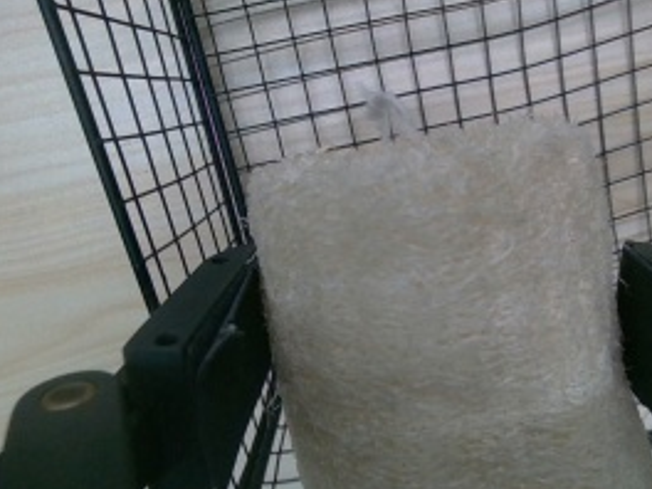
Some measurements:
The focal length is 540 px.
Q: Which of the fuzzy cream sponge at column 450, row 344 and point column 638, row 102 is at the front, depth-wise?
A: the fuzzy cream sponge at column 450, row 344
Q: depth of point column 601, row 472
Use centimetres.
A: 7.4 cm
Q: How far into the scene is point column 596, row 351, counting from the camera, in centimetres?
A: 7.6 cm
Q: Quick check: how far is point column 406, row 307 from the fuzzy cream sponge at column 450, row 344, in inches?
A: 0.3 in
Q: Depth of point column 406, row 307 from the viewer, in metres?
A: 0.075 m
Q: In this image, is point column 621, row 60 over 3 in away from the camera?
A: yes
